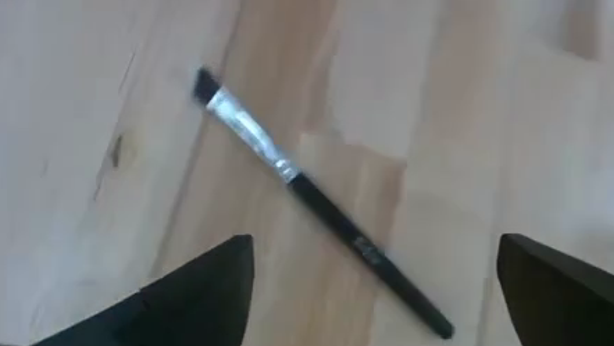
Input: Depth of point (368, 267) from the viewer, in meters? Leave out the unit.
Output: 0.162
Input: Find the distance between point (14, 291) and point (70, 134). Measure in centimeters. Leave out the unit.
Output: 5.0
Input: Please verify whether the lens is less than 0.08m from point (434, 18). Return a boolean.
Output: False
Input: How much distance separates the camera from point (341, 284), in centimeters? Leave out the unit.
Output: 15.9
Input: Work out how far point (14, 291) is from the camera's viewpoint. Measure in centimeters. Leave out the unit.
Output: 13.9
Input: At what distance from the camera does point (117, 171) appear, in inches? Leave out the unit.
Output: 6.0
